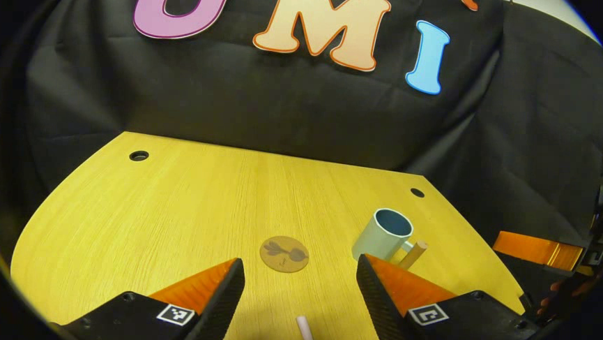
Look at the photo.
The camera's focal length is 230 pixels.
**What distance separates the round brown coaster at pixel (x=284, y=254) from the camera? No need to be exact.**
Estimated at 0.37 meters.

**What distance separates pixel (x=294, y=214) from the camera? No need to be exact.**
Estimated at 0.48 meters.

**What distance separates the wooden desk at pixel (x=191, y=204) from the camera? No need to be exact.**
Estimated at 0.41 meters.

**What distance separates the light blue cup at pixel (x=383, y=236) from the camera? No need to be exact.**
Estimated at 0.32 meters.

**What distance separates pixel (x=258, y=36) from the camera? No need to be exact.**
Estimated at 0.46 meters.

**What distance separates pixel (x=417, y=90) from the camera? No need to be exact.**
Estimated at 0.62 meters.

